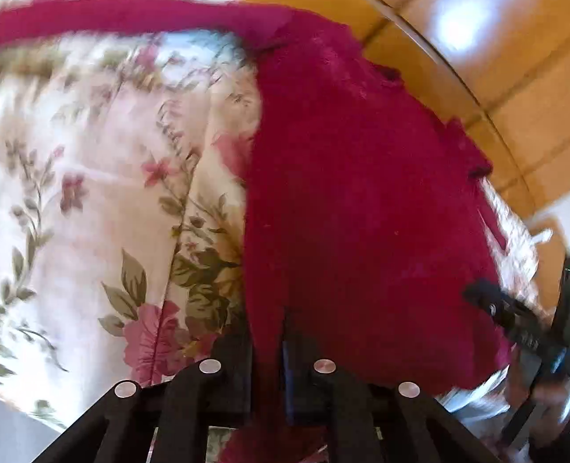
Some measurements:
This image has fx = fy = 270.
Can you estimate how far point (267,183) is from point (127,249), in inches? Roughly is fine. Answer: 3 inches
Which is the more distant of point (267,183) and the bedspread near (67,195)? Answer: point (267,183)
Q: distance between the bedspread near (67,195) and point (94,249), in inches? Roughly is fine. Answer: 1 inch
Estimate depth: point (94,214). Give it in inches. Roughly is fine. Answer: 3 inches
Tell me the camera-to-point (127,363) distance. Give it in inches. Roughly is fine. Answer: 3 inches
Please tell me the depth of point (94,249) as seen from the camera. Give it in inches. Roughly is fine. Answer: 3 inches
